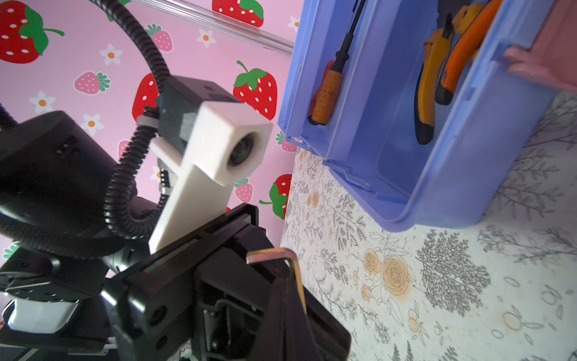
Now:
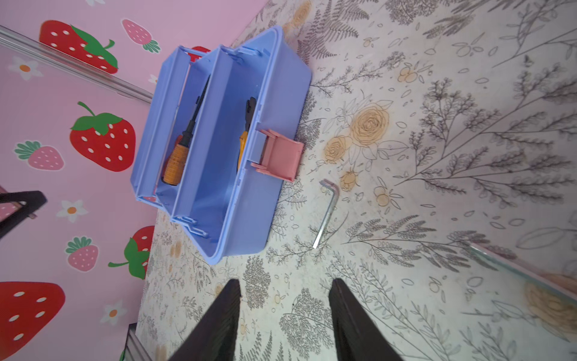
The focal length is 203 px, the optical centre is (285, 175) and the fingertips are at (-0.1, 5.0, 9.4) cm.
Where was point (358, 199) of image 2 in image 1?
out of view
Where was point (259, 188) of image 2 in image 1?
[503, 110]
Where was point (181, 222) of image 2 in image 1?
[337, 166]
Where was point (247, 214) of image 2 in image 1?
[466, 159]
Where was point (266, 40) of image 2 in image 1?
out of view
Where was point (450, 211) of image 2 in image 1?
out of view
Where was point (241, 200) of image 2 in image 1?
[466, 131]
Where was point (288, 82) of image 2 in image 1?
out of view
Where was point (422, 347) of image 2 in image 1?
out of view
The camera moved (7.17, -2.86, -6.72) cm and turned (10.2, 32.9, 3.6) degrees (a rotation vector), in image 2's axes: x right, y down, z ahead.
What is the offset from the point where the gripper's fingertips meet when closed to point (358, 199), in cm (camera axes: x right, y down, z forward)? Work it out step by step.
Same point in image 1: out of view, so can't triangulate
Depth ≈ 19.6 cm
Right of the camera ≈ 7.1 cm
Down from the camera ≈ 2.1 cm
From the fingertips = (right, down, depth) - fingertips = (7.1, 2.1, 19.6) - (-0.1, 5.0, 9.4) = (7.2, -2.9, 10.2) cm
Between the fingers? no
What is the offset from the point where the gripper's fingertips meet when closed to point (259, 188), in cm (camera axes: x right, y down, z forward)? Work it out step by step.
Same point in image 1: (503, 110)
Lens distortion: small
With the camera's turn undone = (503, 110) rotated by (-10.2, -32.9, -3.6) degrees = (331, 156)
Shift in x = 331 - 259 = 72 px
Pixels from centre = 331 - 285 = 46 px
Depth = (focal length * move right - pixels from centre * move ahead) / shift = (203 * 7.17 - 46 * (-6.72)) / 72 = (1455.51 - (-309.12)) / 72 = 1764.63 / 72 = 24.5 cm
Right of the camera ≈ -3.1 cm
Down from the camera ≈ 1.4 cm
From the fingertips = (right, down, depth) - fingertips = (-3.1, 1.4, 24.5) - (-0.1, 5.0, 9.4) = (-3.0, -3.6, 15.1) cm
Between the fingers? no
